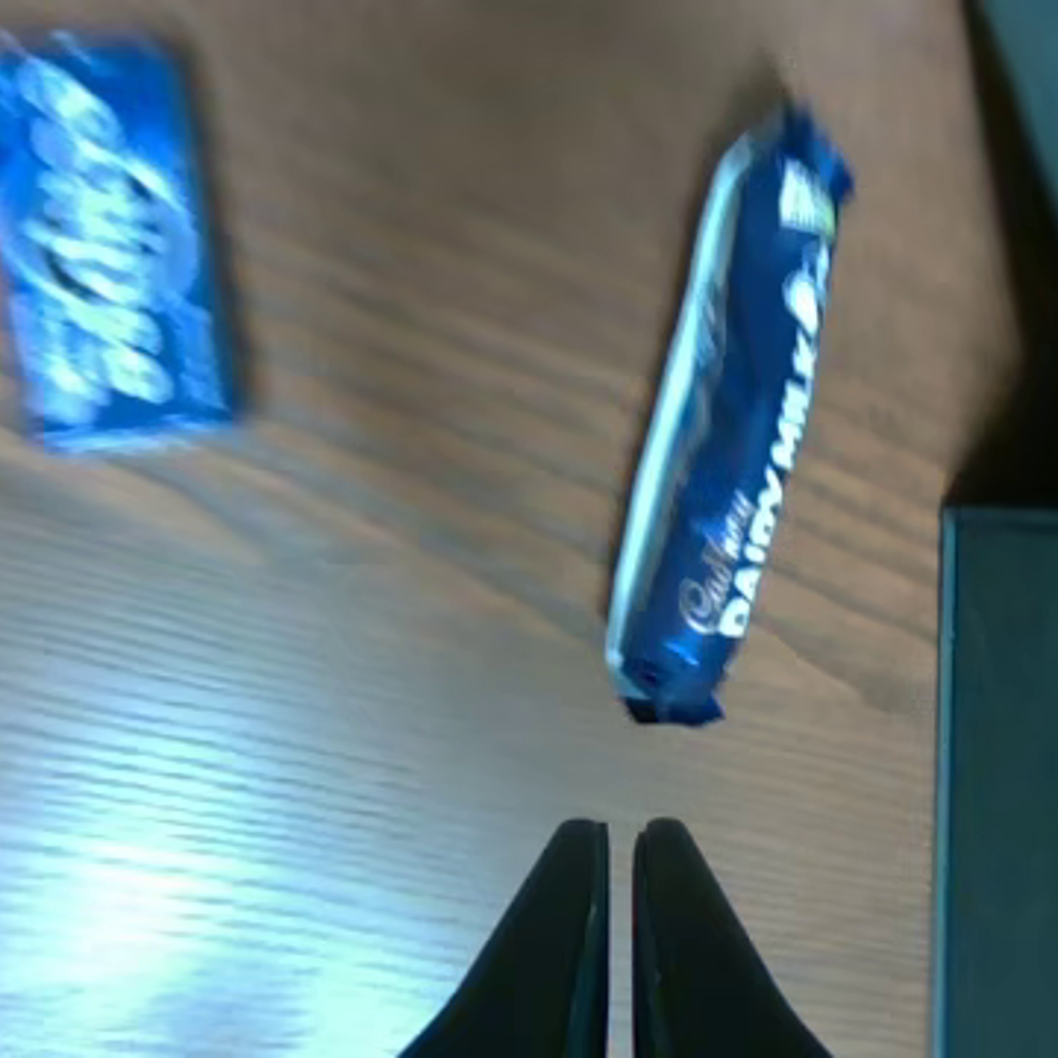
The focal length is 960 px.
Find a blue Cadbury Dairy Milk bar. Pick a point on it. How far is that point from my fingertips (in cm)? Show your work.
Where the fingertips would meet: at (606, 868), depth ≈ 9.5 cm
Blue Cadbury Dairy Milk bar: at (742, 351), depth ≈ 22.5 cm
Forward = object depth − fingertip depth = 22.5 − 9.5 = 13.0 cm
Right of the fingertips ≈ 3.1 cm
Down from the fingertips ≈ -7.6 cm
Total distance = √(forward² + right² + down²) = √(13.0² + 3.1² + (-7.6)²) = 15.4 cm
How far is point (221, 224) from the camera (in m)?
0.21
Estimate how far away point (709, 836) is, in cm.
25.8
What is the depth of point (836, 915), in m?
0.27
